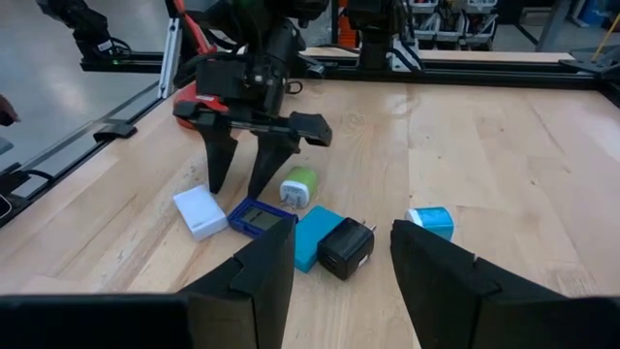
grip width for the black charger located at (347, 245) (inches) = 2
